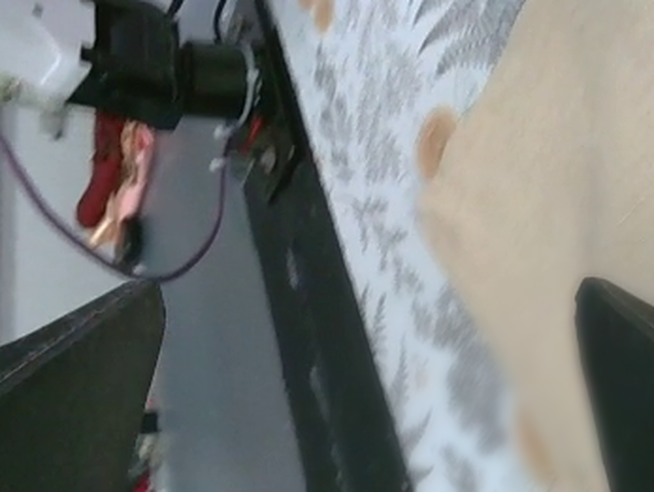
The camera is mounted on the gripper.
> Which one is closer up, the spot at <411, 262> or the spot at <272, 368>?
The spot at <411, 262>.
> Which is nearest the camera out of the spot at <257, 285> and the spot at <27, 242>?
The spot at <257, 285>.
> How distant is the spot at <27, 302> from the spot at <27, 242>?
Roughly 229 mm.
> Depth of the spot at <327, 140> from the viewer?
Roughly 483 mm.
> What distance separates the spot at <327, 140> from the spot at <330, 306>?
Roughly 107 mm.
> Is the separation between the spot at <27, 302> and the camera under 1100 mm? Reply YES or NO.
NO.
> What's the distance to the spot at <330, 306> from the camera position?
Roughly 475 mm.
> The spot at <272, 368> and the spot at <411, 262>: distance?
Roughly 213 mm.
